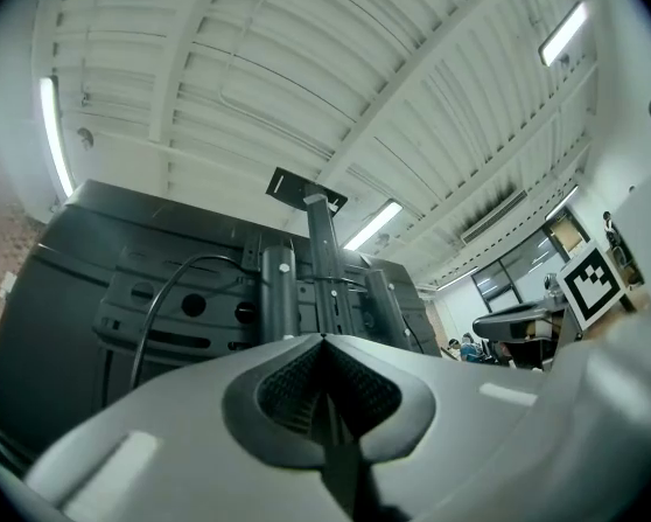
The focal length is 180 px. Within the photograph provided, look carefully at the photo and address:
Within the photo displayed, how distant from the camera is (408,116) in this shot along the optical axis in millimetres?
1171

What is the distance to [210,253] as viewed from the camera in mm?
305

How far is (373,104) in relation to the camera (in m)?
1.05

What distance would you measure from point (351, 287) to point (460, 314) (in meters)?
5.39

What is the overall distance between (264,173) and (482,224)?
10.597 ft

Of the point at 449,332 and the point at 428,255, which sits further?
the point at 449,332

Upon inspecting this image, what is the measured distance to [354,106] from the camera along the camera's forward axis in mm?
1091

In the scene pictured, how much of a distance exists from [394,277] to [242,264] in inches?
21.83

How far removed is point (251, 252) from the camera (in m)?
0.36

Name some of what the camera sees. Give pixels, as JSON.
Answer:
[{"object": "thin black cable", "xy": [173, 277]}]

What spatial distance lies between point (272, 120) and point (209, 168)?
28.98 inches

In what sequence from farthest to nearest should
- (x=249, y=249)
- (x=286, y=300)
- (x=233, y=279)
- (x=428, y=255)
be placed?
(x=428, y=255) → (x=249, y=249) → (x=233, y=279) → (x=286, y=300)

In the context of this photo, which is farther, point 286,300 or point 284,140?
point 284,140

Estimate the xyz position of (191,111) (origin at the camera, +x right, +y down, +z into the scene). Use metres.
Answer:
(-1.016, -1.132, 0.862)

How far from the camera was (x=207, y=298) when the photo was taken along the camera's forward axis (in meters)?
0.19

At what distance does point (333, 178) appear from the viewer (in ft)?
4.76

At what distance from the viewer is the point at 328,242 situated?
14.65 inches

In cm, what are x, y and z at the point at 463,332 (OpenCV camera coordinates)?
(372.4, 195.7, 391.3)
